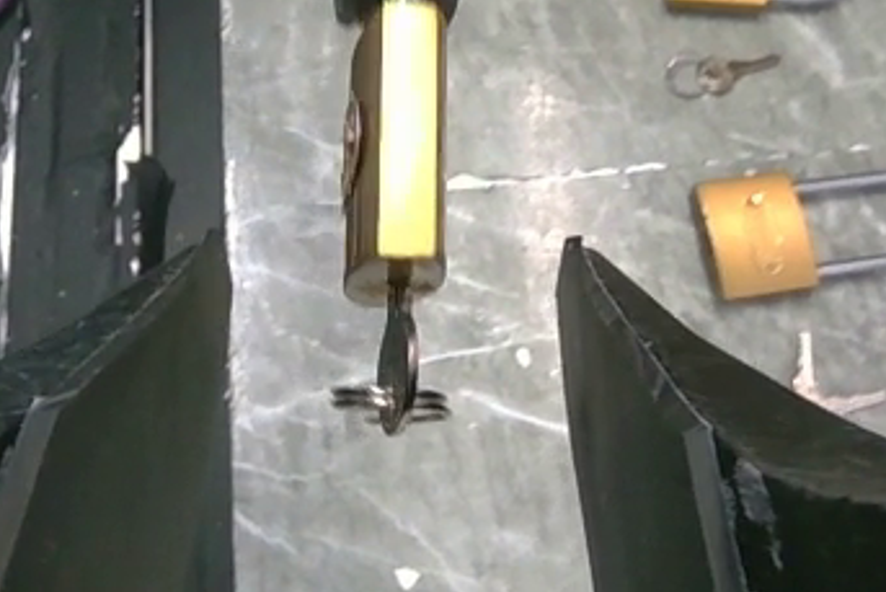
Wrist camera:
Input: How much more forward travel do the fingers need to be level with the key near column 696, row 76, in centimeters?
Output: 27.5
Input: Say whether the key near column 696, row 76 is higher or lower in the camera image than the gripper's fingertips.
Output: higher
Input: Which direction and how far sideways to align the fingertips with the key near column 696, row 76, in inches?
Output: 5.5 right
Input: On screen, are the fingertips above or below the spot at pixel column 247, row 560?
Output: above
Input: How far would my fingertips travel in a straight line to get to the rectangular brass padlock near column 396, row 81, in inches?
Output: 1.5
